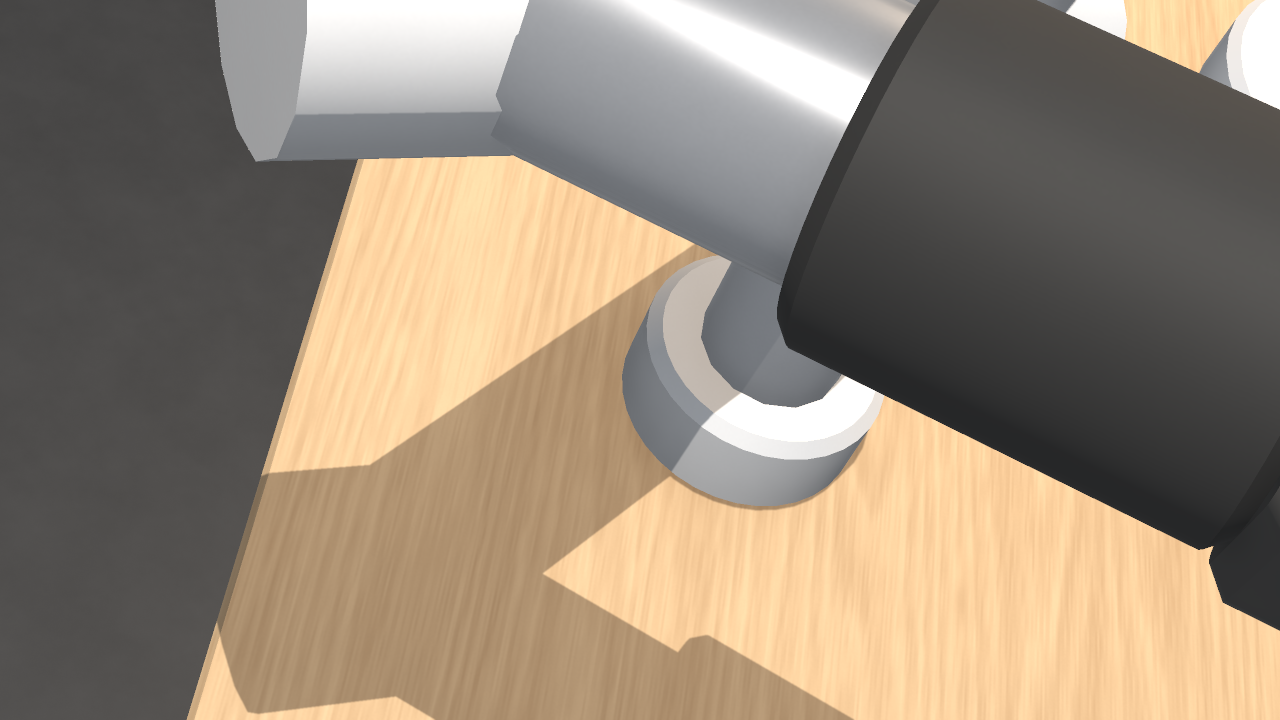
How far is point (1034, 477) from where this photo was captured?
2.352 feet

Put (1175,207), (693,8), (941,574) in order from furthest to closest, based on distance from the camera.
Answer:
(941,574)
(693,8)
(1175,207)

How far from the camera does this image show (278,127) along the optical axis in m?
0.32

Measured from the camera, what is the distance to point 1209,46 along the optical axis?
2.905ft

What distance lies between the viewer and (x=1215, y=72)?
33.05 inches

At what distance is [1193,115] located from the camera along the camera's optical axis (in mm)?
294

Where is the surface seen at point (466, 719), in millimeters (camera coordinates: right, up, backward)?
(-49, -101, -601)

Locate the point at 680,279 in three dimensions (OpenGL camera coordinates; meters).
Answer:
(0.013, 0.026, -0.675)

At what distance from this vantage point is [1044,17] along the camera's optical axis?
0.30m

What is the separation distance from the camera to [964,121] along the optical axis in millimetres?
291

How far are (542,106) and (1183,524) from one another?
0.363 ft

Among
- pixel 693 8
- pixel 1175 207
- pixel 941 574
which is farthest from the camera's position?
pixel 941 574

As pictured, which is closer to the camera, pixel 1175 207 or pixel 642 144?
pixel 1175 207

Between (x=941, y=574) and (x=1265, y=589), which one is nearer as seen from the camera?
(x=1265, y=589)

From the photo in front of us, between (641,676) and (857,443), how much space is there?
10.4 cm

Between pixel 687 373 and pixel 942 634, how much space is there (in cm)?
11.6

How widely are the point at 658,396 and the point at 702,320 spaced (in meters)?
0.03

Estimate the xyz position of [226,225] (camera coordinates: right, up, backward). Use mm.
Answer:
(-350, 114, -1799)

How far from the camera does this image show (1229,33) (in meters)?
0.84

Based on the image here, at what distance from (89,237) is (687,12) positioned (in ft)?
4.97

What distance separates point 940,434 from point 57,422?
1074 mm

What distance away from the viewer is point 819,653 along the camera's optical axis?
2.130ft
